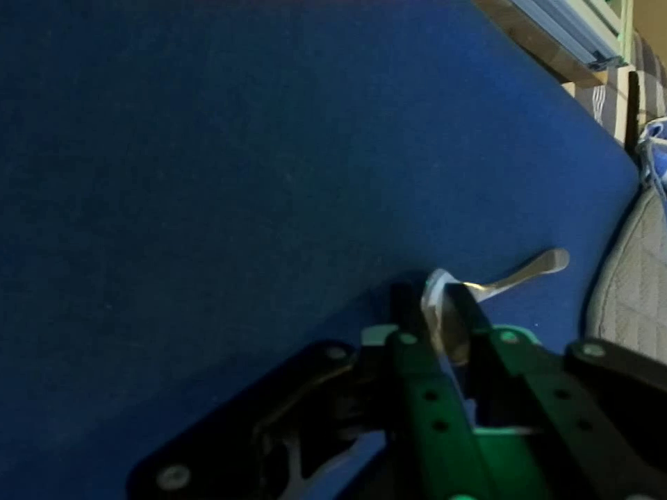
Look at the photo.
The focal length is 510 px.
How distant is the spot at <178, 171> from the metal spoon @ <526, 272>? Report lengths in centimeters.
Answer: Around 19.1 cm.
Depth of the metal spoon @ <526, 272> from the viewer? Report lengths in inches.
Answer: Around 9.9 in.
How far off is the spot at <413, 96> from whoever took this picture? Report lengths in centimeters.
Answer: Around 18.5 cm.
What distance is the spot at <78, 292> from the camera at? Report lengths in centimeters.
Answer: Around 10.1 cm.
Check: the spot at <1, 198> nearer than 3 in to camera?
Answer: No.
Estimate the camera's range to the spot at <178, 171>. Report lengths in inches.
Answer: Around 4.6 in.
